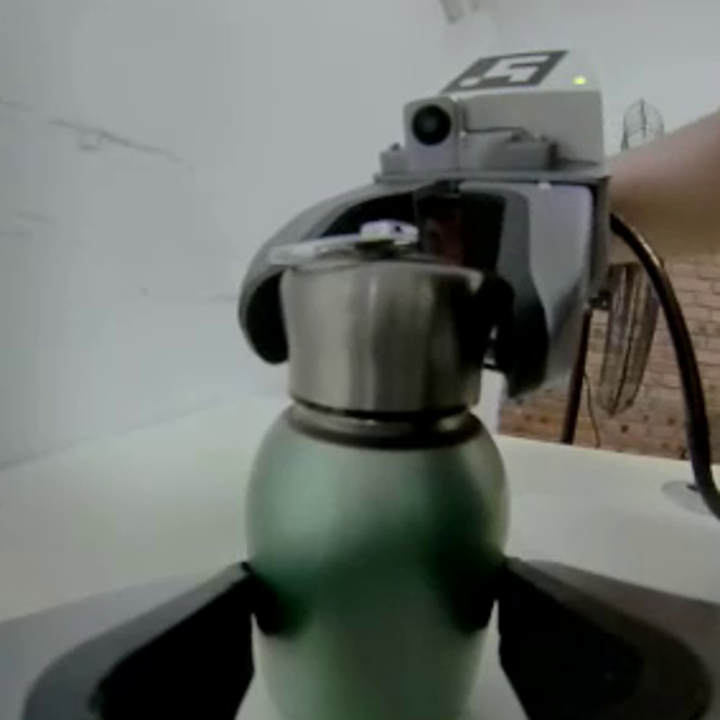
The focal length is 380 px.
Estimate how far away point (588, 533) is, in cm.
20.6
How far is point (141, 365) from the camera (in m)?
0.359
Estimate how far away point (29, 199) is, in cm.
23.1
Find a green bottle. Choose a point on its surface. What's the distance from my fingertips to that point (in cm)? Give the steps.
Where the fingertips would meet: at (389, 562), depth ≈ 11.0 cm
Green bottle: at (377, 482), depth ≈ 8.4 cm
Forward = object depth − fingertip depth = 8.4 − 11.0 = -2.6 cm
Right of the fingertips ≈ -0.5 cm
Down from the fingertips ≈ -3.2 cm
Distance = √(forward² + right² + down²) = √((-2.6)² + (-0.5)² + (-3.2)²) = 4.2 cm
